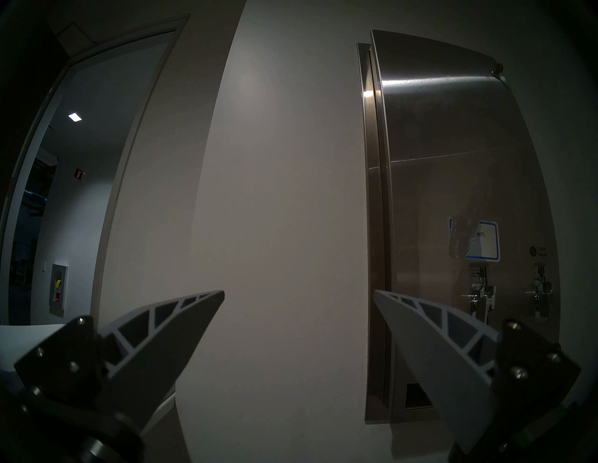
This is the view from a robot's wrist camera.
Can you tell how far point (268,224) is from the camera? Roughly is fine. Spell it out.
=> three hundred fifty-nine millimetres
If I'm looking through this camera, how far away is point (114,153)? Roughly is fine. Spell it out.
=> two thousand four hundred seventy-seven millimetres
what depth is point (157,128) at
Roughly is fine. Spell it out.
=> seven hundred thirty-two millimetres
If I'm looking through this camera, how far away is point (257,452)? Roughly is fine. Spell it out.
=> two hundred seventy-eight millimetres
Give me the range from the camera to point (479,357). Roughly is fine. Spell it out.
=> sixty millimetres
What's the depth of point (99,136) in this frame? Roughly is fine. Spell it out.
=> two thousand two hundred seventy-three millimetres
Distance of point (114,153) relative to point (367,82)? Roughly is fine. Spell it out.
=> three thousand two hundred sixty-two millimetres
